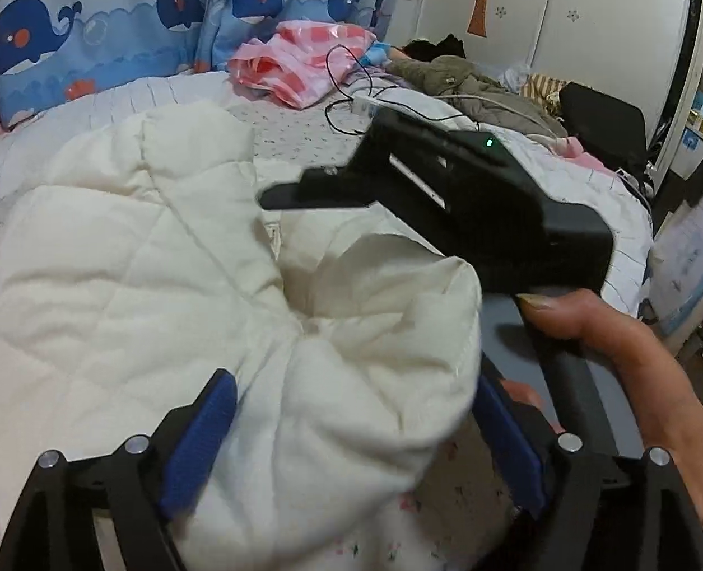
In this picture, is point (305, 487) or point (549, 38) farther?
point (549, 38)

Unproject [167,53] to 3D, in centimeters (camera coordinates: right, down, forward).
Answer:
(-58.5, -73.5, 79.5)

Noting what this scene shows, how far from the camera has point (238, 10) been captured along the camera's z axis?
2.444ft

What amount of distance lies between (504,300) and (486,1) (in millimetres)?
1664

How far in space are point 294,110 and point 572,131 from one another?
2.953 ft

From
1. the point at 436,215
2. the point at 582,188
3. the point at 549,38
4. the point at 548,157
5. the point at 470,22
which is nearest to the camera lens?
the point at 436,215

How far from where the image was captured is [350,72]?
0.833m

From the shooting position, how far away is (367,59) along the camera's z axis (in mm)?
877

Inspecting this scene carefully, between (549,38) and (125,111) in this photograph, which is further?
(549,38)

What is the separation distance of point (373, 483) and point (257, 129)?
68.1 cm

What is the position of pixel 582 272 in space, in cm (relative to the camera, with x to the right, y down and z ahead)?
(11.0, -0.6, 13.9)

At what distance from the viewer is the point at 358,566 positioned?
6.30 inches

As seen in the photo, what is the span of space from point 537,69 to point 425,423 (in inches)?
61.63

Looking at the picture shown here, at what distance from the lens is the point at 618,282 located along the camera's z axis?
427mm

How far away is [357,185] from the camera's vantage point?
5.93 inches

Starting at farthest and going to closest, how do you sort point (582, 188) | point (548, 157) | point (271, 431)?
point (548, 157) → point (582, 188) → point (271, 431)

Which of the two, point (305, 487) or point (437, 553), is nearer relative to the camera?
point (305, 487)

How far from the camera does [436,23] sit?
1.305m

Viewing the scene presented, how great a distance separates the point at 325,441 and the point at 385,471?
0.019m

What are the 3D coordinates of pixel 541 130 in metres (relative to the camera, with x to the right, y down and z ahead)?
(0.518, -0.423, 0.769)

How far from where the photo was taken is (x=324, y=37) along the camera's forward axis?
852 mm

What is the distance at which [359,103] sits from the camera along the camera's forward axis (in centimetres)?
79.6

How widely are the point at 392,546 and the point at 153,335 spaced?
0.186 metres
